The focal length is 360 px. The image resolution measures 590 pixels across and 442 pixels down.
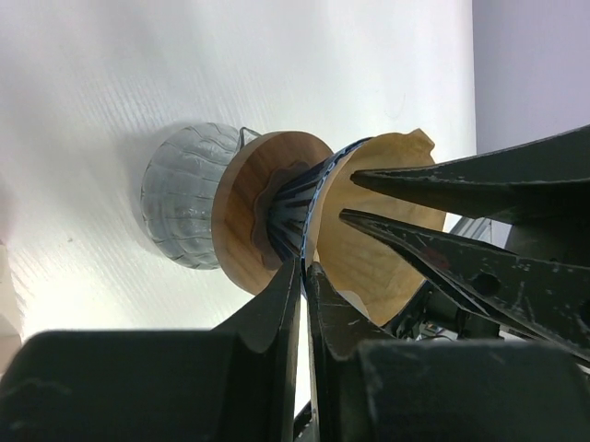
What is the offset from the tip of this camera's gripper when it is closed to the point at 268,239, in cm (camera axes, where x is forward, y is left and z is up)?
(5.1, 1.8, 0.9)

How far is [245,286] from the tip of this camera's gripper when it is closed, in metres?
0.058

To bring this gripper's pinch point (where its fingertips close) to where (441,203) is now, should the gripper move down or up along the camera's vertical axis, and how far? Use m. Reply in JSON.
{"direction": "up", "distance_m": 0.027}

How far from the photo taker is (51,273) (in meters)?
0.220

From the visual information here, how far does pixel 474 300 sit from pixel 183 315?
22.9cm

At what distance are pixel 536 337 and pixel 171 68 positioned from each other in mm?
258

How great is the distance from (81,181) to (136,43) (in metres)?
0.096

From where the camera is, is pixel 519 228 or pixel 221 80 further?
pixel 221 80

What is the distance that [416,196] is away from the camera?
0.530 feet

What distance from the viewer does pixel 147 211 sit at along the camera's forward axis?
254 millimetres

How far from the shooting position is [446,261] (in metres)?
0.128

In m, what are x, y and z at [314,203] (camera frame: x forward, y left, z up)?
(0.144, -0.006, 0.007)

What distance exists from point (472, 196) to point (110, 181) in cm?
21.4

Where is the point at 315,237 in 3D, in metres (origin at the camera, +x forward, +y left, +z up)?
(0.144, -0.006, -0.006)

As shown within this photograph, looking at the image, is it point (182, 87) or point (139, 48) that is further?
point (182, 87)

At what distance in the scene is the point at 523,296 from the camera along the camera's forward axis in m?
0.104

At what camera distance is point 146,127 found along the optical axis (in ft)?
0.803

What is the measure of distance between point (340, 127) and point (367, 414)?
37.3 cm

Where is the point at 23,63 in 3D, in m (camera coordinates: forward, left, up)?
(0.193, 0.150, 0.085)

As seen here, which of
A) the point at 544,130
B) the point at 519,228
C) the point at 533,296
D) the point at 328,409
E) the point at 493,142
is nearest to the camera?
the point at 328,409

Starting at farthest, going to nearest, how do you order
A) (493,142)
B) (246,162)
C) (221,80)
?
(493,142) → (221,80) → (246,162)

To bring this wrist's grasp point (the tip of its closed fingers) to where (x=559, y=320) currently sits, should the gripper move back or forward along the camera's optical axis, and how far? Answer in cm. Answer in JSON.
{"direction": "back", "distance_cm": 5.6}

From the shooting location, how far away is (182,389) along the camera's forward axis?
0.031 metres

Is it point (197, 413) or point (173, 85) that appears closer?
point (197, 413)

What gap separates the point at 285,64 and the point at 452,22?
34.9 centimetres

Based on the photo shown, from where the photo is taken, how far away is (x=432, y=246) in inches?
5.27

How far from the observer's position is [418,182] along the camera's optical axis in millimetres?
148
